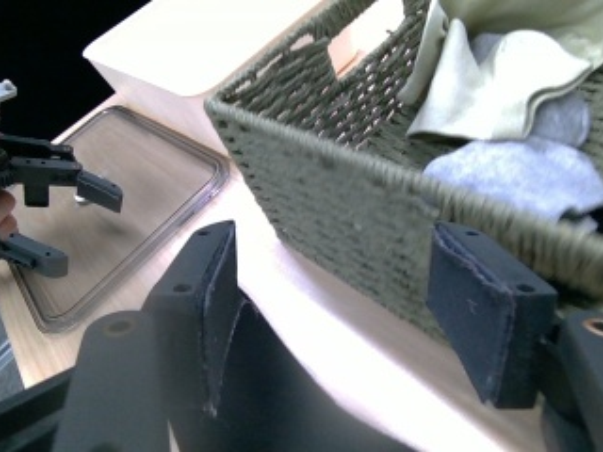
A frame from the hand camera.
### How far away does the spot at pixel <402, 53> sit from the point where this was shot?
Its depth is about 30.1 cm.

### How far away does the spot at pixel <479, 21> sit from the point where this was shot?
Its depth is about 28.8 cm.

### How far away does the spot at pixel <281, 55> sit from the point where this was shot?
Its depth is about 23.2 cm.

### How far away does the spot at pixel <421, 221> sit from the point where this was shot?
Its depth is about 14.4 cm.

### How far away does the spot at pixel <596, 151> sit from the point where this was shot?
Its depth is about 25.1 cm.

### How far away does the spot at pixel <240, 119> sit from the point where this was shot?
Its depth is about 19.3 cm.

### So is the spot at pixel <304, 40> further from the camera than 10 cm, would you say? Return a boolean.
True

